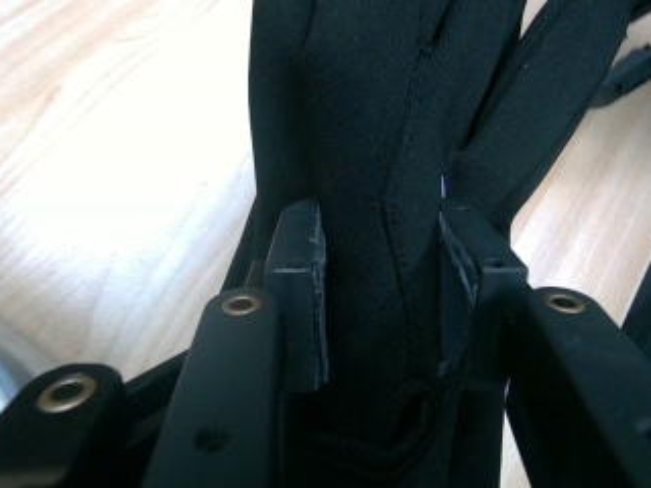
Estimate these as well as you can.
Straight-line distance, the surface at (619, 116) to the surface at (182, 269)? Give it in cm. About 32cm
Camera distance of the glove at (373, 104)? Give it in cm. About 9cm
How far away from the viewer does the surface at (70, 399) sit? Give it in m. About 0.06m
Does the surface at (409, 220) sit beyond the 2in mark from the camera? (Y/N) Y
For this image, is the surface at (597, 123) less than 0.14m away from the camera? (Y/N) N
